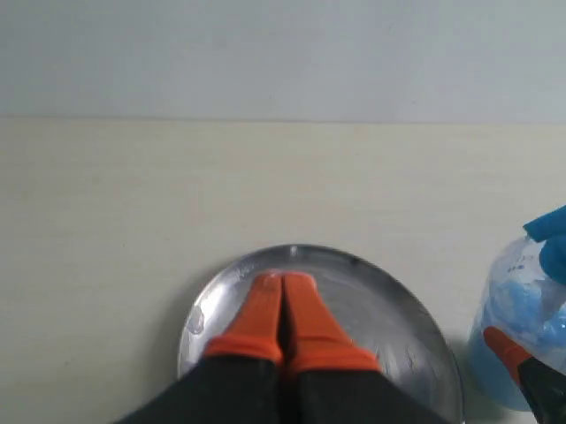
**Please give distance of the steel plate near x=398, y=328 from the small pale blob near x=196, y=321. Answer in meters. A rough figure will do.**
0.19 m

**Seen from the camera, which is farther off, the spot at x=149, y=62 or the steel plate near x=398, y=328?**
The spot at x=149, y=62

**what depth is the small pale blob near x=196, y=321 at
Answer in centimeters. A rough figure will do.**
38 cm

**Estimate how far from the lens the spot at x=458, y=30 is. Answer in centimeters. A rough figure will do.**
62 cm

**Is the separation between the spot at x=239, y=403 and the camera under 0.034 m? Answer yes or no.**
No

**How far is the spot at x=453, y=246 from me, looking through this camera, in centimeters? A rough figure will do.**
53 cm

